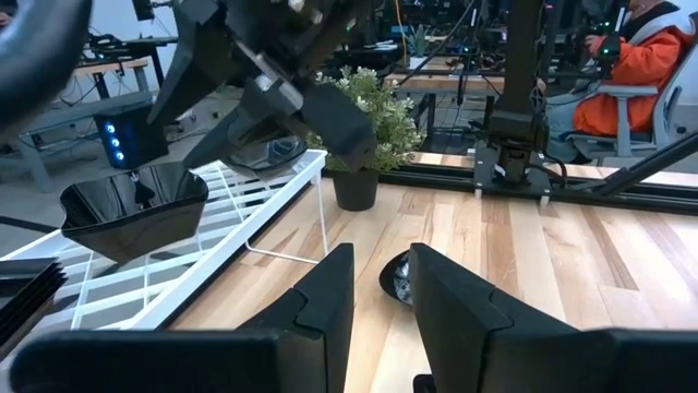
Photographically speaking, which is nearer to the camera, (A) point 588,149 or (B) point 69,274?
(B) point 69,274

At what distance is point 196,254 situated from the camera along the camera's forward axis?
242 millimetres

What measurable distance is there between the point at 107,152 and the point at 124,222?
3532 millimetres

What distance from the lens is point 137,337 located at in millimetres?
35

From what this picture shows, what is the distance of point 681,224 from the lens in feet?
1.699

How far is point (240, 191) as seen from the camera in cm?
33.0

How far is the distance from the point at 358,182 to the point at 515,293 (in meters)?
0.269

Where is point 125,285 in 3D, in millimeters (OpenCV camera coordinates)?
(-146, 55, 227)

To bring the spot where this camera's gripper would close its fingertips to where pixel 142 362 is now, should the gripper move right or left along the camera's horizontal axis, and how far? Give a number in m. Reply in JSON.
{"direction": "left", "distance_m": 0.031}

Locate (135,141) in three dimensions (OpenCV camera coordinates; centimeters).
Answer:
(-186.5, -51.1, 303.5)

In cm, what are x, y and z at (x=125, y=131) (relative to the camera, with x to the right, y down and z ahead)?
(-190.8, -58.3, 296.8)

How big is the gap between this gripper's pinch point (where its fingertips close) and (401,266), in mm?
306

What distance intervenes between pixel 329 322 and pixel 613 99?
2352mm

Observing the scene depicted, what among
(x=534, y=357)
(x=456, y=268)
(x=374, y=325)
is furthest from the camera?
(x=374, y=325)

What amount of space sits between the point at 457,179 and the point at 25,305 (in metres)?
0.604

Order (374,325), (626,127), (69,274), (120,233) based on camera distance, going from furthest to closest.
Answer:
(626,127) → (374,325) → (69,274) → (120,233)

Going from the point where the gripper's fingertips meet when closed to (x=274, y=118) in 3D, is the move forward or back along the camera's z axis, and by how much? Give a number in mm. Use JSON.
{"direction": "forward", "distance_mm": 114}

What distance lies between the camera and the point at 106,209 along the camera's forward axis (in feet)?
0.867

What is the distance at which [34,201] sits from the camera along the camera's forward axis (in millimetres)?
2545

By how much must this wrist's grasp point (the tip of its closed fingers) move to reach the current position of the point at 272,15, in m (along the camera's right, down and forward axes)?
(-0.058, -0.130, 0.101)

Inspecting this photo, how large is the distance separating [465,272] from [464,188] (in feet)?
1.913

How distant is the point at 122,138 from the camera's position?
9.748ft

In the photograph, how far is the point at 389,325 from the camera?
1.219 feet

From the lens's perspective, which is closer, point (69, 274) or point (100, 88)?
point (69, 274)

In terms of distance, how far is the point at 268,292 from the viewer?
0.424 meters

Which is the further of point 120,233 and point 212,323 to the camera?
point 212,323

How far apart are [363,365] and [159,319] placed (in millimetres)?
198
